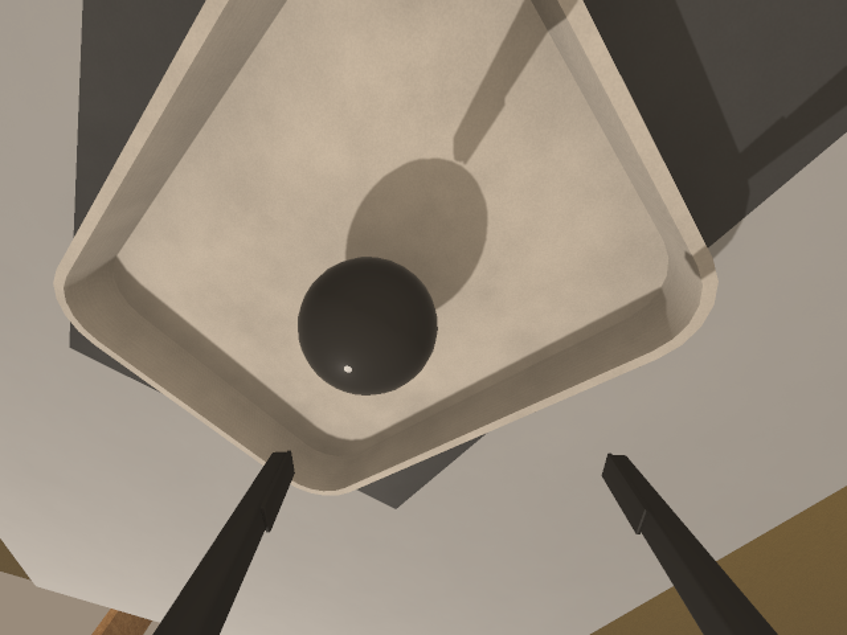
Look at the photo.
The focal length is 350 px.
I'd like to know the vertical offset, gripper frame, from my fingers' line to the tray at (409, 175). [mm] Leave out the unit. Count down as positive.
-81
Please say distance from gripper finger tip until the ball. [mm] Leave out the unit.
52
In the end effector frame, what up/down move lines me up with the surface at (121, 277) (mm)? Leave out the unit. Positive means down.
-28
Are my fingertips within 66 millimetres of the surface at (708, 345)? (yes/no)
No.
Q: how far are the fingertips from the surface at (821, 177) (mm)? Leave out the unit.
170
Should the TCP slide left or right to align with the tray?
left
